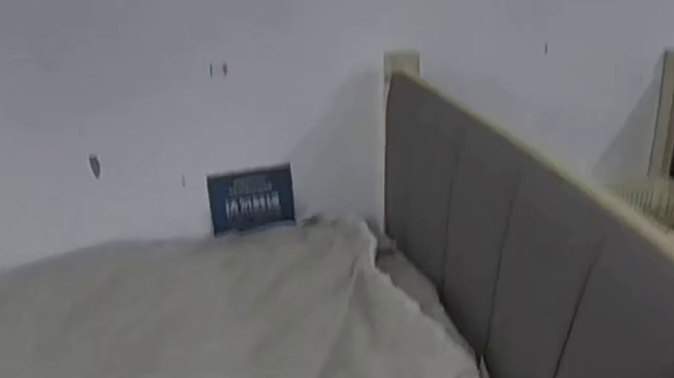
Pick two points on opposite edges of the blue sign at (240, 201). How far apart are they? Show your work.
Real size ≈ 17.7 cm
Edges: (210, 206), (293, 194)
Size in pixels = √((293 - 210)² + (206 - 194)²) = 84 px
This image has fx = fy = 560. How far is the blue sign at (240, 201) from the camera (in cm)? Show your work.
Distance = focal length · real size / size in pixels = 560 · 17.7 / 84 = 118.0 cm
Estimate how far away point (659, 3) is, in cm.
110.9
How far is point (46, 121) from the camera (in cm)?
101.7
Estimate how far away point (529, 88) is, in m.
1.166
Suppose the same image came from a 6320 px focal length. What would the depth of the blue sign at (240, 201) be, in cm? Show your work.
Distance = focal length · real size / size in pixels = 6320 · 17.7 / 84 = 1331.7 cm
